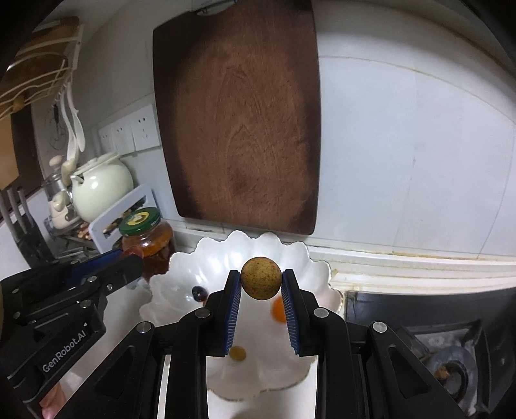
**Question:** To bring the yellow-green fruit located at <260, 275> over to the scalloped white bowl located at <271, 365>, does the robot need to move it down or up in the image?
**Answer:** Down.

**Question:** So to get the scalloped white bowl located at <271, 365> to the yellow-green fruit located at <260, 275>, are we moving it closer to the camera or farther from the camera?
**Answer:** Closer.

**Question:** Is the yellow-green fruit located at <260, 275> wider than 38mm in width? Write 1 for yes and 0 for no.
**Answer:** 0

